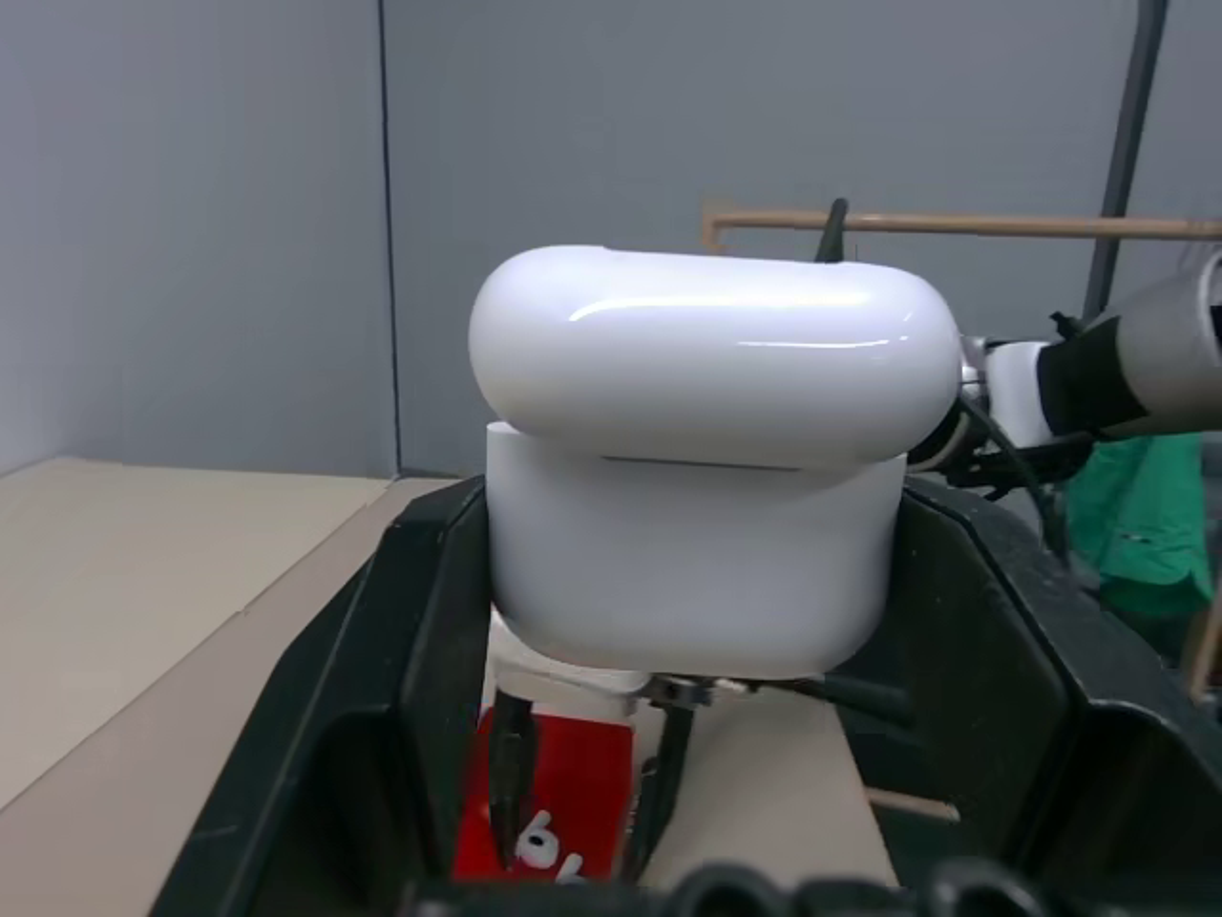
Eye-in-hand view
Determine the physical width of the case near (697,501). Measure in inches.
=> 1.9
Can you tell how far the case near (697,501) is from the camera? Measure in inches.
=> 3.3
